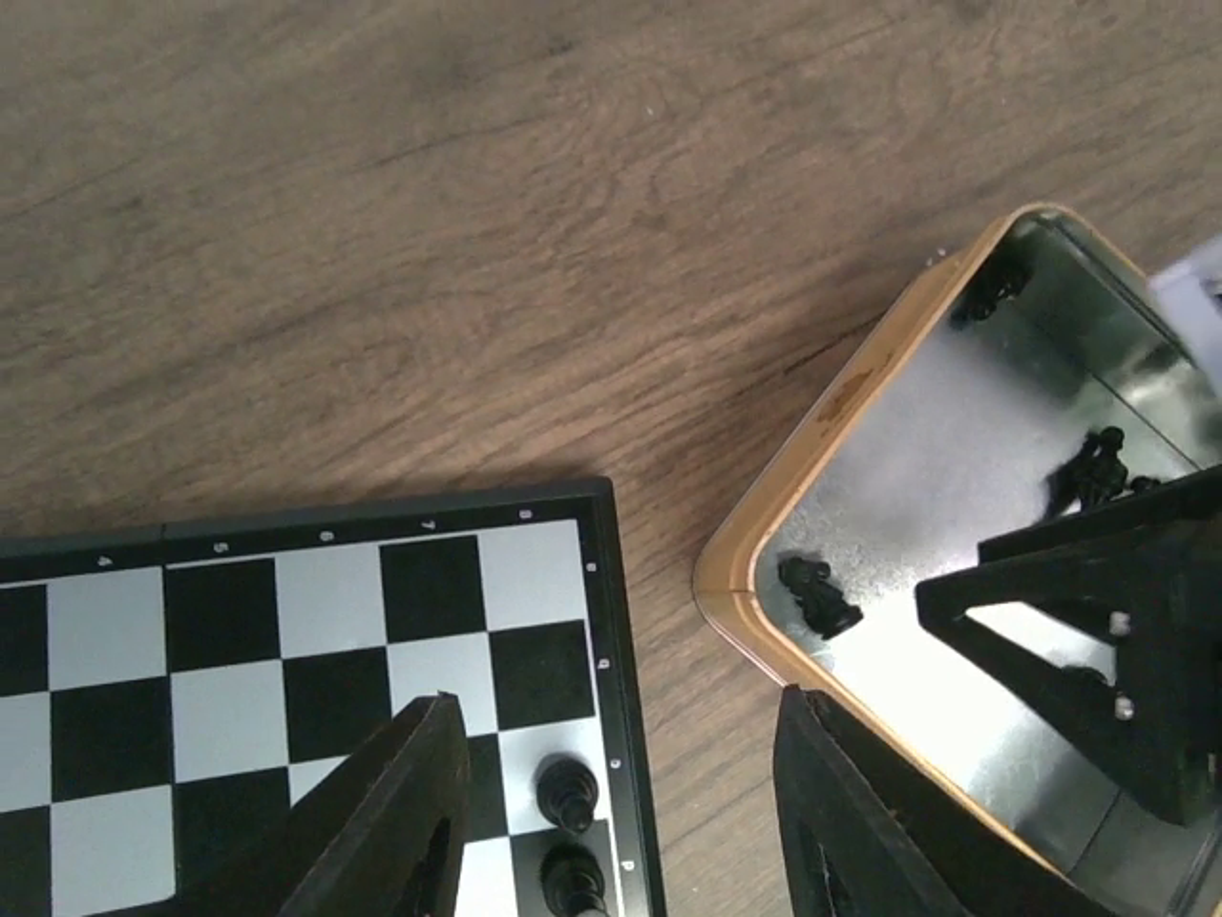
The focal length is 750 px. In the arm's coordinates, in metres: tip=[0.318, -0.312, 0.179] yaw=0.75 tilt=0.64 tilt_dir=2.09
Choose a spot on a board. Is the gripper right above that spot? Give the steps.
Board: at (197, 667)
Spot straight below the gripper: (546, 657)
Error right in the image: about -0.106 m
Error up in the image: about -0.001 m
Image right, in the arm's axes = (cos(yaw), sin(yaw)) = (cos(0.75), sin(0.75)) = (0.732, 0.682)
Image up, in the arm's axes = (-sin(yaw), cos(yaw)) = (-0.682, 0.732)
Move = error right * image right + error up * image up = -0.106 * (0.732, 0.682) + (-0.001) * (-0.682, 0.732) = (-0.077, -0.073) m
Goal = tip + move = (0.318, -0.312) + (-0.077, -0.073) = (0.241, -0.385) m
Length of the move = sqrt((-0.077)^2 + (-0.073)^2) = 0.106 m
Lined up (within 0.02 m)? 0.106 >= 0.02, so no
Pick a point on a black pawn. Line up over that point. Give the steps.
Black pawn: at (566, 791)
Spot straight below the gripper: (546, 657)
Error right in the image: about 0.006 m
Error up in the image: about -0.041 m
Image right, in the arm's axes = (cos(yaw), sin(yaw)) = (cos(0.75), sin(0.75)) = (0.732, 0.682)
Image up, in the arm's axes = (-sin(yaw), cos(yaw)) = (-0.682, 0.732)
Move = error right * image right + error up * image up = 0.006 * (0.732, 0.682) + (-0.041) * (-0.682, 0.732) = (0.032, -0.026) m
Goal = tip + move = (0.318, -0.312) + (0.032, -0.026) = (0.350, -0.338) m
Length of the move = sqrt(0.032^2 + (-0.026)^2) = 0.041 m
Lined up before the move (within 0.02 m)? 0.041 >= 0.02, so no
